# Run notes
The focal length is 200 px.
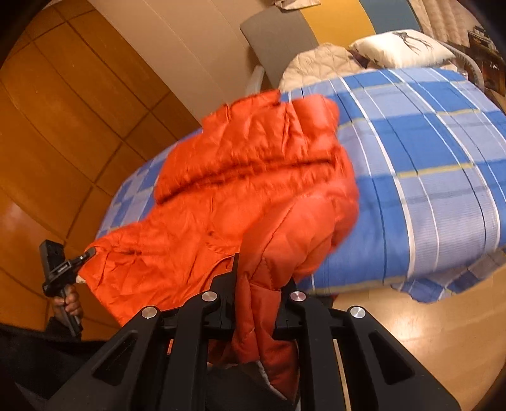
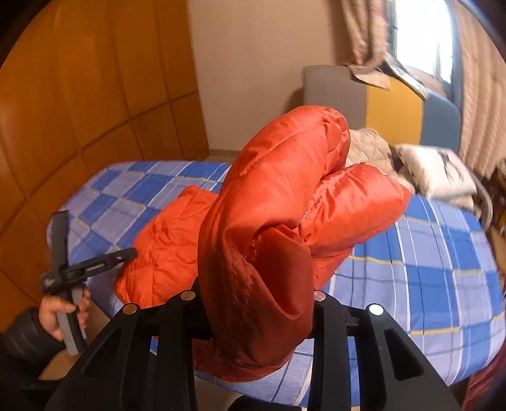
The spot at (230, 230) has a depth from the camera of 0.070 m.
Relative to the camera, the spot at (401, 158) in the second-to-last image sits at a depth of 0.234 m.
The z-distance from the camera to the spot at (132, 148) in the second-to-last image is 1.156 m.
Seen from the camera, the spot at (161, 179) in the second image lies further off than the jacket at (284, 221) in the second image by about 0.553 m.
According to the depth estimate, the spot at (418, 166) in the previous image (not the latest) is 0.211 m from the camera.
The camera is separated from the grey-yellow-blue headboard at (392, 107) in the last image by 0.780 m.
